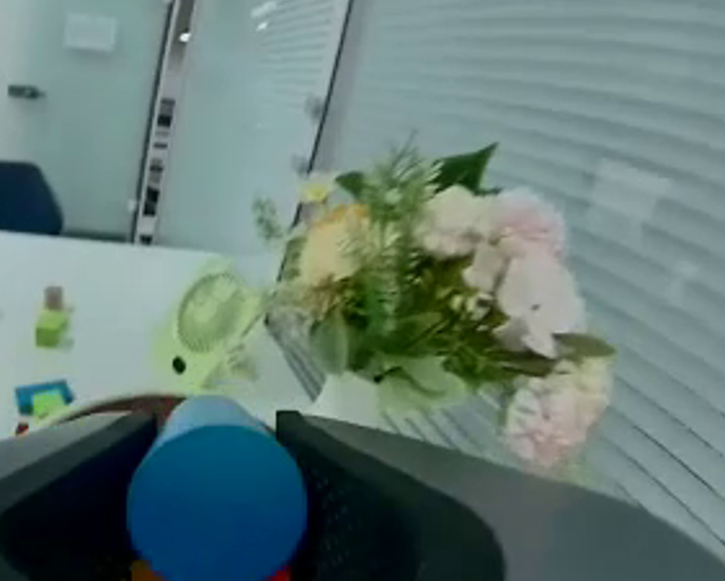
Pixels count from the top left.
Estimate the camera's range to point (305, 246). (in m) 0.265 m
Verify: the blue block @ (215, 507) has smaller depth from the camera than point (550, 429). yes
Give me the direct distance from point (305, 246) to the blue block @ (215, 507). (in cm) 20.1 cm
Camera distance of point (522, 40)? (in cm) 34.3 cm
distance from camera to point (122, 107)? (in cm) 179.5 cm
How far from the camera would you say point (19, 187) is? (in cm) 89.5 cm
